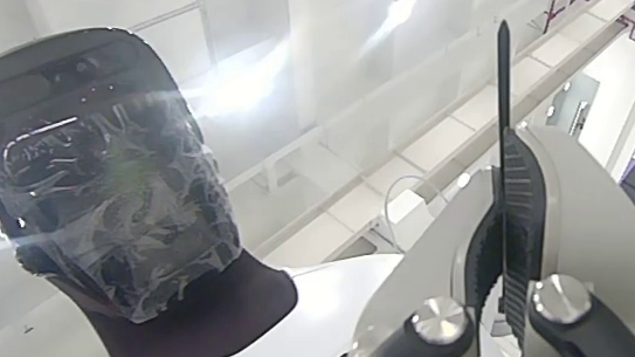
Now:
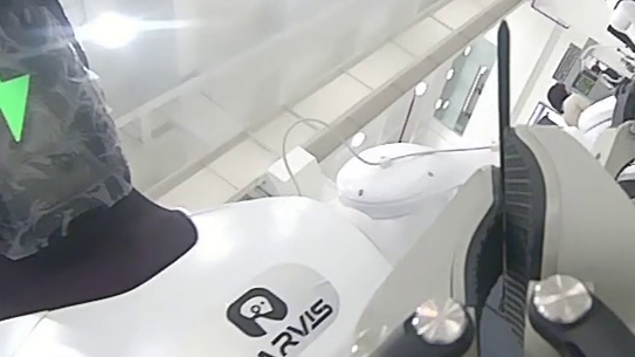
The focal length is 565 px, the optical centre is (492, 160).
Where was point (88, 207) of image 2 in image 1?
[201, 272]
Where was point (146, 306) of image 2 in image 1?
out of view
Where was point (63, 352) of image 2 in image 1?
out of view
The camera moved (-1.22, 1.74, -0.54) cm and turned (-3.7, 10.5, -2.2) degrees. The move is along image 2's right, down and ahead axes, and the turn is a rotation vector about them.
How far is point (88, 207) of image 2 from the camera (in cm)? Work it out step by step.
Match in image 1: (201, 272)
Lens distortion: too large to triangulate
Depth by eye ≈ 39.3 cm
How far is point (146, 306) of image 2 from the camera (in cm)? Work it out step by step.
Match in image 1: out of view, so can't triangulate
Depth by eye ≈ 35.3 cm
